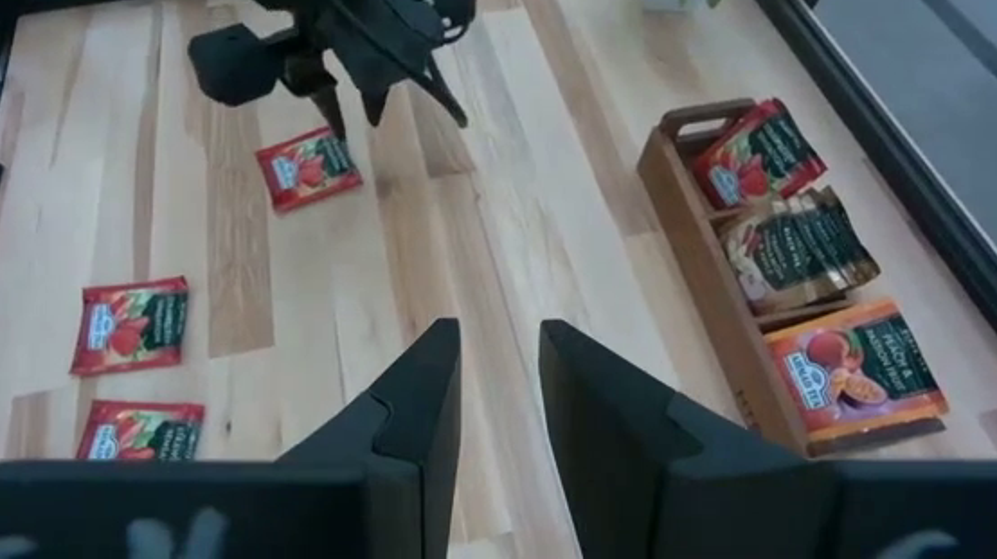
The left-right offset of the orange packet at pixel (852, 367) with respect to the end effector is nine inches right.
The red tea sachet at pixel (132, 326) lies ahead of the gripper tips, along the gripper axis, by ten inches.
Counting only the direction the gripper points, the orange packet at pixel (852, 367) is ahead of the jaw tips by seven inches.
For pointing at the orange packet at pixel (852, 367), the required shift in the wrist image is down.
